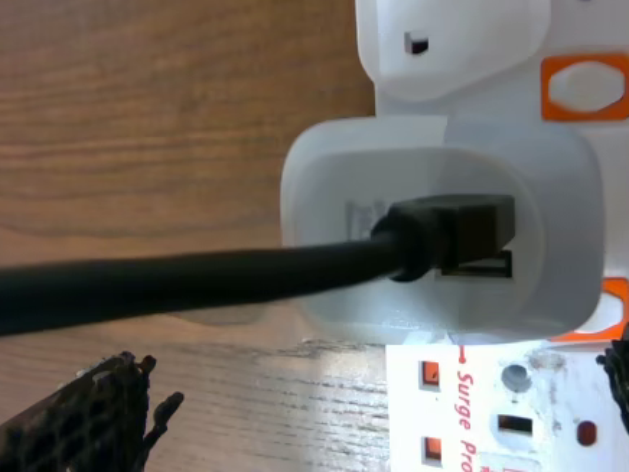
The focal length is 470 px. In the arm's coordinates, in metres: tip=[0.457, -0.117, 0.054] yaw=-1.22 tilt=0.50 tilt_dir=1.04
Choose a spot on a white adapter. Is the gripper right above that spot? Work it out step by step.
White adapter: pixel (364, 162)
Spot straight below the gripper: (427, 305)
Error right in the picture ≈ -0.002 m
Error up in the picture ≈ 0.045 m
Picture right, in the arm's axes = (cos(yaw), sin(yaw)) = (cos(-1.22), sin(-1.22)) = (0.344, -0.939)
Picture up, in the arm's axes = (-sin(yaw), cos(yaw)) = (0.939, 0.344)
Move = error right × picture right + error up × picture up = -0.002 × (0.344, -0.939) + 0.045 × (0.939, 0.344) = (0.042, 0.017) m
New position = tip + move = (0.457, -0.117) + (0.042, 0.017) = (0.499, -0.100) m
Length of the move = √(0.042² + 0.017²) = 0.045 m
Lined up (within 0.02 m)? 0.045 ≥ 0.02, so no
